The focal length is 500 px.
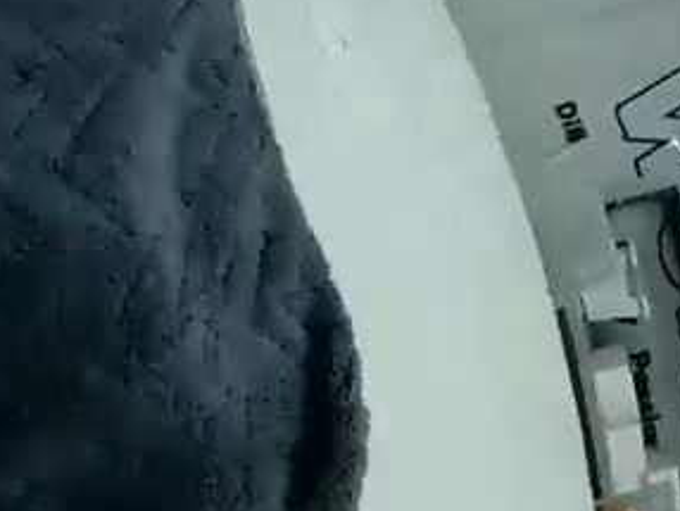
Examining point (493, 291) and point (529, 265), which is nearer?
point (493, 291)

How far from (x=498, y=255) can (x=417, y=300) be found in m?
0.221

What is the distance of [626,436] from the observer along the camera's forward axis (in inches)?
65.35

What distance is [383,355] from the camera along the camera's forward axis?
212 mm

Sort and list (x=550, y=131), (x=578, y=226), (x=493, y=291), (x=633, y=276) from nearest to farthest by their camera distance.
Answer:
(x=493, y=291)
(x=578, y=226)
(x=633, y=276)
(x=550, y=131)

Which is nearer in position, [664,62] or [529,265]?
[529,265]

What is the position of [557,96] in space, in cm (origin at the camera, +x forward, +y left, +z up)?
(218.6, -102.4, 81.6)

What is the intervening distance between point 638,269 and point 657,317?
0.239 metres

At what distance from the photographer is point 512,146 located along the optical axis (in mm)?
2305

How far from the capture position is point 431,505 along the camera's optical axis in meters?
0.205

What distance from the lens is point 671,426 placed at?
1.911m

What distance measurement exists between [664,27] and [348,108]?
251.0cm

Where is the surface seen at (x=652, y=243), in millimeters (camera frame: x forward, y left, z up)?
(1964, -1406, 120)

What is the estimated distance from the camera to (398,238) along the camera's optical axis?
26.5 centimetres

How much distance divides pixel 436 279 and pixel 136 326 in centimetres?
21.9

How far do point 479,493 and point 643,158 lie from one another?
2.294 m

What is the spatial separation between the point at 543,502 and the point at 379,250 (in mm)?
289

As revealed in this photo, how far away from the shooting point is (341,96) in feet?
0.876

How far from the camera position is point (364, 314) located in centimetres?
20.9

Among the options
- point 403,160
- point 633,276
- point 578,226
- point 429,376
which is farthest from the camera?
point 633,276

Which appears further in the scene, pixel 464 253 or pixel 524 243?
pixel 524 243

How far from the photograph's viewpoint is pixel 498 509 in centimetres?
27.3

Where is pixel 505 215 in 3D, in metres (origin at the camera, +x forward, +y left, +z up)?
(0.543, -0.184, 0.050)
